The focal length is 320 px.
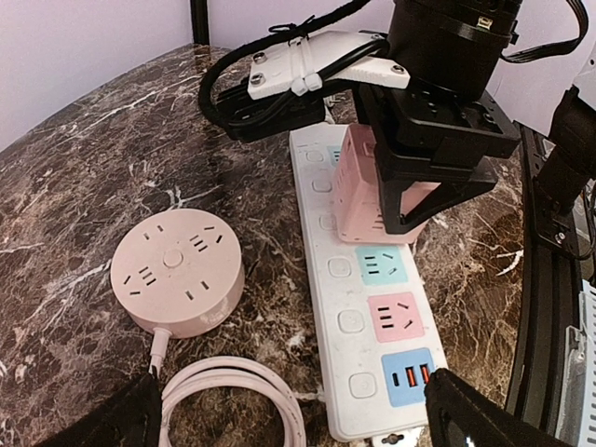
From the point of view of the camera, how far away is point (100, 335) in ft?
0.67

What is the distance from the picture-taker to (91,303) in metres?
0.22

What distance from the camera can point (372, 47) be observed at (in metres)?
0.12

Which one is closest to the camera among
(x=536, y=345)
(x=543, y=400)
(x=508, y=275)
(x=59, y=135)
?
(x=543, y=400)

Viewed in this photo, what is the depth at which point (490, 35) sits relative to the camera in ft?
0.33

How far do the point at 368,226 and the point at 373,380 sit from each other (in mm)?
99

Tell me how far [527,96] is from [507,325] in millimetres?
456

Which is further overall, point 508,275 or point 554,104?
point 554,104

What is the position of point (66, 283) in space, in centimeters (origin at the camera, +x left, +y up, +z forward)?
(19.5, -5.1, 22.9)

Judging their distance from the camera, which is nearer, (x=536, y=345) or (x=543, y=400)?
(x=543, y=400)

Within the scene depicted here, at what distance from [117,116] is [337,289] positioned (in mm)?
405

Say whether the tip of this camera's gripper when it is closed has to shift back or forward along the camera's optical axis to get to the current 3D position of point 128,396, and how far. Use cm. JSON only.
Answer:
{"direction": "back", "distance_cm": 2.0}

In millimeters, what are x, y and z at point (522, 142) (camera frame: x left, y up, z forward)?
(-388, 138, 423)

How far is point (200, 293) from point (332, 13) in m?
0.19

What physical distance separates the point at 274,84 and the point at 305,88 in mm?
17

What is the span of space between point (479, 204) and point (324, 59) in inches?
10.79

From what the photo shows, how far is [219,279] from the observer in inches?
8.30

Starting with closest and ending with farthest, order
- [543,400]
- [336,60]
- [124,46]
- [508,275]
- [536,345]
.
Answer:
[336,60] → [543,400] → [536,345] → [508,275] → [124,46]

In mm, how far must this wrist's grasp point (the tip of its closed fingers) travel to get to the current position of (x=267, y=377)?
108

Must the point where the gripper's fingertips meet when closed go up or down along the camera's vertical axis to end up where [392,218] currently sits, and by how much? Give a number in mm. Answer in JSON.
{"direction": "up", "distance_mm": 58}

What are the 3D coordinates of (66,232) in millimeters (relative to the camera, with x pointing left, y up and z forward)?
(223, -7, 265)

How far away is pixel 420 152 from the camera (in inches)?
5.10

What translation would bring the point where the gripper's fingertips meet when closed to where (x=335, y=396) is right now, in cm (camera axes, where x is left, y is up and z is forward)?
(-2.3, -4.3, 6.9)

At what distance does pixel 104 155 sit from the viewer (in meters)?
0.34

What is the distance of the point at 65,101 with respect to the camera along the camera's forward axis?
1.511ft

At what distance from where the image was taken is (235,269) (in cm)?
21.7

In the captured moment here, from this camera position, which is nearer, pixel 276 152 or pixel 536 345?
pixel 536 345
